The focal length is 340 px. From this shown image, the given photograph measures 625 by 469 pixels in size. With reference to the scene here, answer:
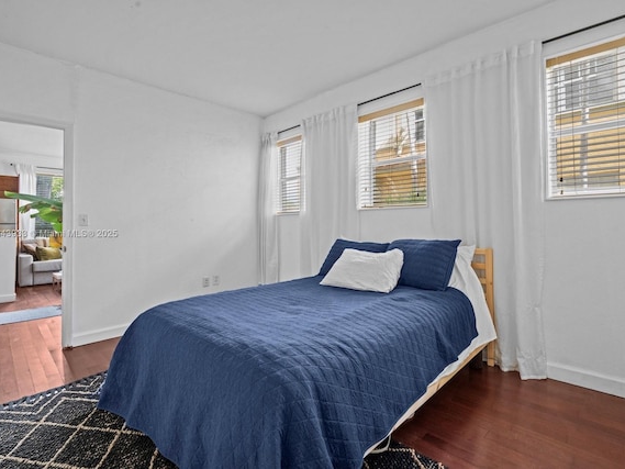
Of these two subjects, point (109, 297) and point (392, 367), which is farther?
point (109, 297)

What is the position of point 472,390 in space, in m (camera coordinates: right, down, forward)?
(1.05, 1.02, 2.16)

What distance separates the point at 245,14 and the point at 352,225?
6.71 feet

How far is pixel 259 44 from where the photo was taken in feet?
9.41

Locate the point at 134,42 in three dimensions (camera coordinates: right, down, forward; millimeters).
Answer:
(-1458, -1582, 2864)

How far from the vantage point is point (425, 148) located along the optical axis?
298 centimetres

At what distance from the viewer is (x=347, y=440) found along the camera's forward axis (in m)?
1.17

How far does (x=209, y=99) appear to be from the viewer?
4.10 m

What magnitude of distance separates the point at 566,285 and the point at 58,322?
4.97 meters

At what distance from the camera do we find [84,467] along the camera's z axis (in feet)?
5.10

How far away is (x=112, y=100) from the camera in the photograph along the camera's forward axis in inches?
137

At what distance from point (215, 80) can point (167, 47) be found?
0.67m

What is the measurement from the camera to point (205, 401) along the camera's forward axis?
1.29 metres

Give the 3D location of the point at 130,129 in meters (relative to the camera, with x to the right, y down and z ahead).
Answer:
(-1.88, -1.09, 3.61)

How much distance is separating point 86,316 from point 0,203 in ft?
13.0

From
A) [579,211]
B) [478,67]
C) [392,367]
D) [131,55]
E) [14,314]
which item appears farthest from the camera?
[14,314]

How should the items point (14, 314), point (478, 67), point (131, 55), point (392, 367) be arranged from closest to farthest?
point (392, 367) → point (478, 67) → point (131, 55) → point (14, 314)

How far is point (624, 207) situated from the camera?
2004 millimetres

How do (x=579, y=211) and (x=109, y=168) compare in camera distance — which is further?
(x=109, y=168)

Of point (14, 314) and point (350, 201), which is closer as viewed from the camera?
point (350, 201)

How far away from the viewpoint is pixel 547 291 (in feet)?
7.55

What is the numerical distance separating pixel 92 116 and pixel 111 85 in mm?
387

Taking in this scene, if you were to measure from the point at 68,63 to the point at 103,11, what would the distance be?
3.62 feet
